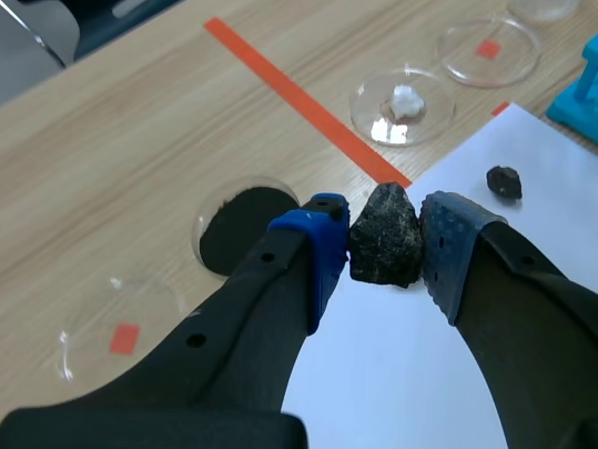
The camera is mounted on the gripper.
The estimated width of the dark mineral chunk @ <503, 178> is 0.02 metres.
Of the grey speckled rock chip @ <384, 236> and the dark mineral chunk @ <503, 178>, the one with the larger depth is the dark mineral chunk.
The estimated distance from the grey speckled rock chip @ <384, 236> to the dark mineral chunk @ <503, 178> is 0.21 metres.
